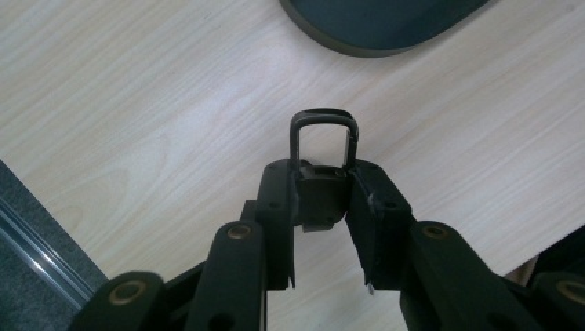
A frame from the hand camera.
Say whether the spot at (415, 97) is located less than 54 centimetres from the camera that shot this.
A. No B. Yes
B
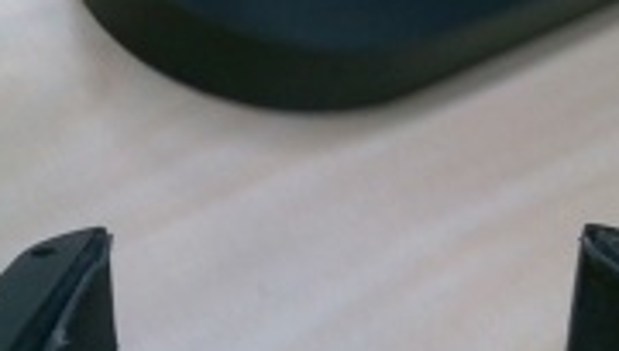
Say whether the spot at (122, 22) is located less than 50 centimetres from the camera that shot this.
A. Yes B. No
A
